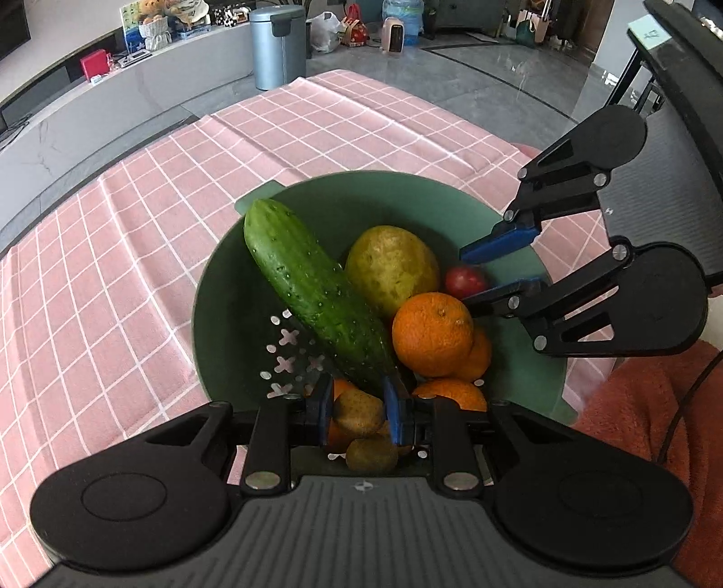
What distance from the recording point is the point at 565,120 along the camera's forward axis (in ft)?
4.504

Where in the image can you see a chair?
[624,83]

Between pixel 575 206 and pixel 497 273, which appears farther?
pixel 497 273

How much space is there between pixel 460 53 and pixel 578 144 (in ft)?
7.750

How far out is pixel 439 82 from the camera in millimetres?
1392

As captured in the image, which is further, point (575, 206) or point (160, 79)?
point (160, 79)

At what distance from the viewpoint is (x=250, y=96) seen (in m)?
1.217

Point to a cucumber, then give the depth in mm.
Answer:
(311, 290), 168 mm

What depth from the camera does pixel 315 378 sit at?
21.5 cm

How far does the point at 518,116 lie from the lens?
1.290 meters

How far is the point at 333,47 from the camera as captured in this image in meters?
1.544

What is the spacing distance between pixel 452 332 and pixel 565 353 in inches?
2.28

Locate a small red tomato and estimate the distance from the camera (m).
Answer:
(465, 281), 0.195 m

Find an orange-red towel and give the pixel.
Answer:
[632, 407]

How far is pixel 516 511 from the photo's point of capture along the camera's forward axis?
0.142ft

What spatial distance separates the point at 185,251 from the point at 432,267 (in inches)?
8.19

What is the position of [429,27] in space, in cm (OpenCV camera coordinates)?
(47.6, -197.3, 178.5)

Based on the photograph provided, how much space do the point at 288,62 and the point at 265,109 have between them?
1.072 metres

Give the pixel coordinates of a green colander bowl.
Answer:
(406,199)

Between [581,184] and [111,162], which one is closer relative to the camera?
[581,184]

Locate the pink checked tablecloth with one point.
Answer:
(135,272)

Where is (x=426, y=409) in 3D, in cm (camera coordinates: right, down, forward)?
(2.1, 3.6, 10.8)

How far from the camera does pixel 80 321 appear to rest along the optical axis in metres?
0.219
